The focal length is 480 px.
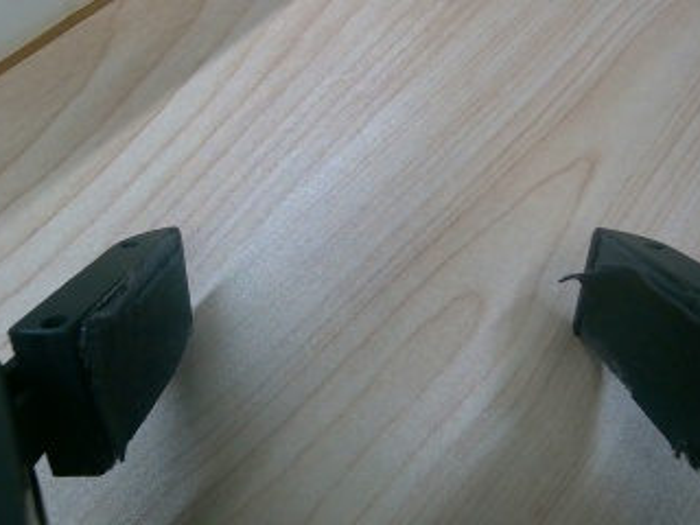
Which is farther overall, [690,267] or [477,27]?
[477,27]

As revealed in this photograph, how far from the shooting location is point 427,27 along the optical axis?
0.14 metres

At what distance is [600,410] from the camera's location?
0.09 m

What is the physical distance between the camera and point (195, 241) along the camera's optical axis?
0.355 ft

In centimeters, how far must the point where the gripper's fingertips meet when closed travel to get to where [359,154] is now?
3.1

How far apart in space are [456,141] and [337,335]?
0.06 m

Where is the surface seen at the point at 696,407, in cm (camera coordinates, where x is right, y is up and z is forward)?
(4.7, -2.0, 6.4)

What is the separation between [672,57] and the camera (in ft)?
0.44

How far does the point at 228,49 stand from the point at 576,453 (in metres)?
0.13

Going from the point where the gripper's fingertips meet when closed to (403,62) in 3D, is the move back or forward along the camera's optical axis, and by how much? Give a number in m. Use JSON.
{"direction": "forward", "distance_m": 0.020}

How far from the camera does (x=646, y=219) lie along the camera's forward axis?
0.365 feet

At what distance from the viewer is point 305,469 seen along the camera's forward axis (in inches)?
3.49

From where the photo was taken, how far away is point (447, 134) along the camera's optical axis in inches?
4.77

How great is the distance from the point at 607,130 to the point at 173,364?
0.385ft

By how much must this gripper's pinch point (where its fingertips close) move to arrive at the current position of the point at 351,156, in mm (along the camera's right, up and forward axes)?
(-9, 28, 7)

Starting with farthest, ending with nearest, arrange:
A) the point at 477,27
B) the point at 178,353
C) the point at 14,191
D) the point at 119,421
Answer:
the point at 477,27 → the point at 14,191 → the point at 178,353 → the point at 119,421

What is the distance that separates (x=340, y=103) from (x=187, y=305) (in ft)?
0.22

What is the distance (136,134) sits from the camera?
0.12 m

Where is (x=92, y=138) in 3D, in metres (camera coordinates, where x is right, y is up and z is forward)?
(-0.066, 0.032, 0.120)

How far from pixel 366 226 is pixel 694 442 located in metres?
0.07

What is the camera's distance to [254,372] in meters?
0.10

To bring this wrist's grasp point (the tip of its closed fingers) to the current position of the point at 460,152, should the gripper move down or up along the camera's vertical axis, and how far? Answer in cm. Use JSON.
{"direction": "up", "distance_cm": 3.0}

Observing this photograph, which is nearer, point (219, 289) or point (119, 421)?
point (119, 421)

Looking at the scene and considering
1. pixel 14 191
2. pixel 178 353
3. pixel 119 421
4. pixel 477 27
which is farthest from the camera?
pixel 477 27

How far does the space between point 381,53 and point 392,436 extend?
101mm

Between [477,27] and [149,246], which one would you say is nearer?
[149,246]

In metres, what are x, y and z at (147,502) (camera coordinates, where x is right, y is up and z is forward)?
(-0.037, -0.044, 0.086)
